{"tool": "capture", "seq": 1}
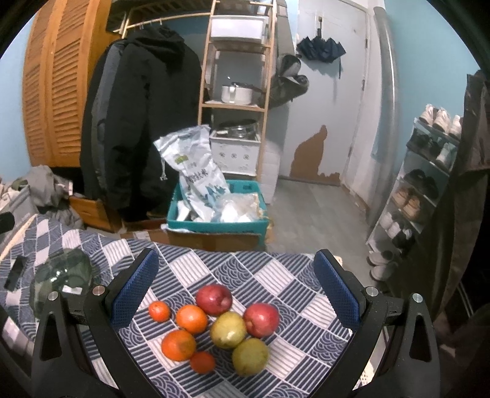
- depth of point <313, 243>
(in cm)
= 107.1
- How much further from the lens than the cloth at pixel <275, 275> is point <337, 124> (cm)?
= 102.9
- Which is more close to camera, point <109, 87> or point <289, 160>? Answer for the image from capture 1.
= point <109, 87>
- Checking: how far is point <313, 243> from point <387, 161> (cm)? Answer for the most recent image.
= 85.0
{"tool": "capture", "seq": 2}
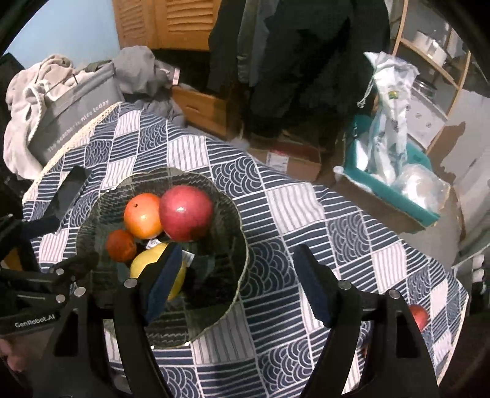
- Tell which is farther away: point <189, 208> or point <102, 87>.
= point <102, 87>
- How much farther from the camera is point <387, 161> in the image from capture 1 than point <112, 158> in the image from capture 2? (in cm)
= 72.2
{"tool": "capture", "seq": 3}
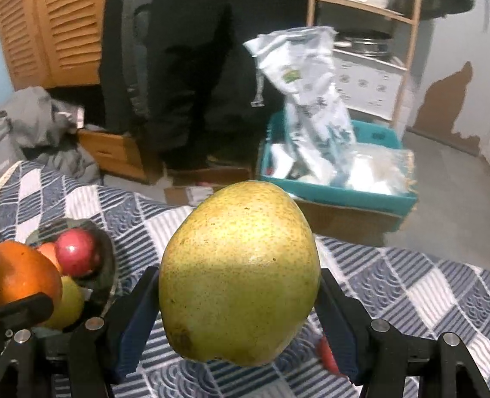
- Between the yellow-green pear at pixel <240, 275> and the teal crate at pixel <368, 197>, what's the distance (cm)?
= 49.0
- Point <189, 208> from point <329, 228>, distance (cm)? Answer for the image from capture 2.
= 19.7
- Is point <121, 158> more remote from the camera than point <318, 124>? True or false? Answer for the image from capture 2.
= False.
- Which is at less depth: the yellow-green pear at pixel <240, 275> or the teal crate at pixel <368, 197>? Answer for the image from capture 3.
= yellow-green pear
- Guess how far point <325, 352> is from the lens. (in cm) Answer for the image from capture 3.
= 26.6
